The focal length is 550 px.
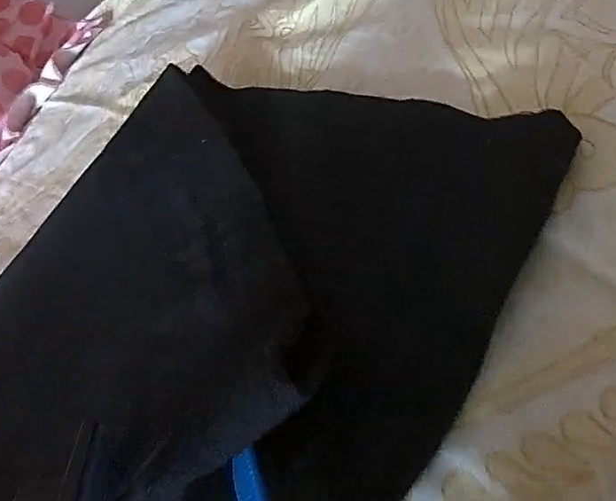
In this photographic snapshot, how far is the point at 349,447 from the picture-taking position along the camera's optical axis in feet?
0.364

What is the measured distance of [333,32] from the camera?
0.685ft

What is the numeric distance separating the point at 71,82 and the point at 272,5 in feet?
0.661

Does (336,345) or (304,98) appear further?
(304,98)

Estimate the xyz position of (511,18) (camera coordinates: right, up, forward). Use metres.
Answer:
(0.070, 0.075, 0.160)

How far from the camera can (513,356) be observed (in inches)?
4.24

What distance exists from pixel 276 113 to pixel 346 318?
8.5cm

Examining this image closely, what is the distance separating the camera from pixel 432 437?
4.15 inches

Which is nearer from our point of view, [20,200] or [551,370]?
[551,370]

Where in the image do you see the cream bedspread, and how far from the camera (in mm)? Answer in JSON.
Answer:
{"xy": [570, 14], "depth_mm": 147}

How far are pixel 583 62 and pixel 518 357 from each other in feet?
0.287

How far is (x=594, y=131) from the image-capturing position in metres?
0.124

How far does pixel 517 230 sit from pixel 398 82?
0.244 feet

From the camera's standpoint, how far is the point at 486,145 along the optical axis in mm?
133

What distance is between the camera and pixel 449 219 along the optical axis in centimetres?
12.8

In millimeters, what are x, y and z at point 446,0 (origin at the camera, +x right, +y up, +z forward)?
(55, 90, 182)

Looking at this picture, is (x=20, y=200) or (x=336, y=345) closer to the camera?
(x=336, y=345)

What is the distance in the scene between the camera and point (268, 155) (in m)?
0.174
